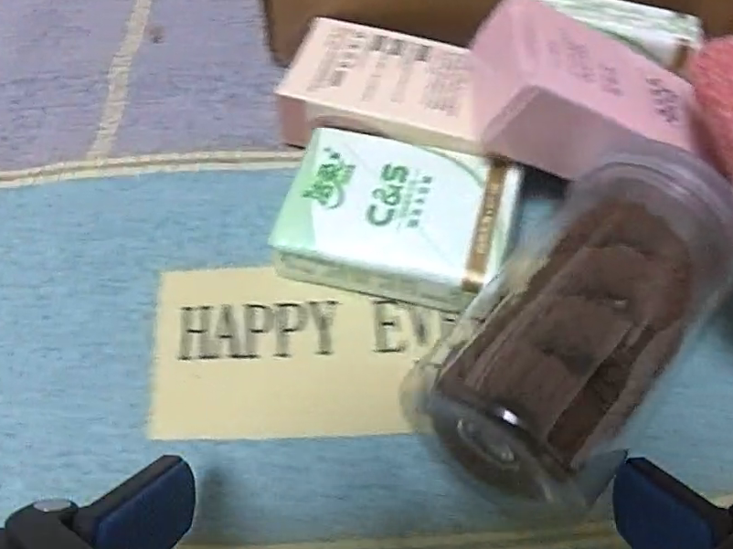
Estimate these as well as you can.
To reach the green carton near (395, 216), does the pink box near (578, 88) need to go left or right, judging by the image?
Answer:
Left.
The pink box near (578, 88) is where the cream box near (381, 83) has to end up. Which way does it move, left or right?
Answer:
Right.
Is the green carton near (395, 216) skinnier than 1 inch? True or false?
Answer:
False.
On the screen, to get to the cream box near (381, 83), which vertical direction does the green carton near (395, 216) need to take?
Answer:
Up.
